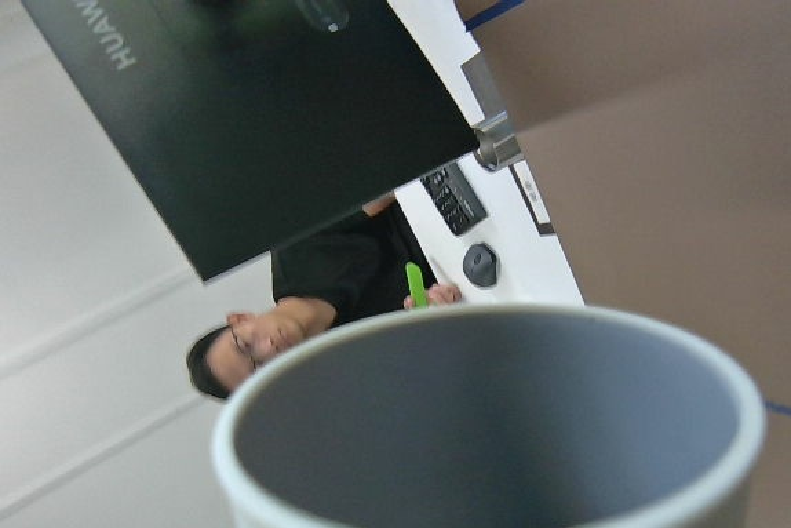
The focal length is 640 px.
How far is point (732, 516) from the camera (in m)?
0.10
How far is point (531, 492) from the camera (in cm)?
15.1
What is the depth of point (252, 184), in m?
0.60
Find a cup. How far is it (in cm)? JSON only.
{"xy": [506, 481], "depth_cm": 15.0}
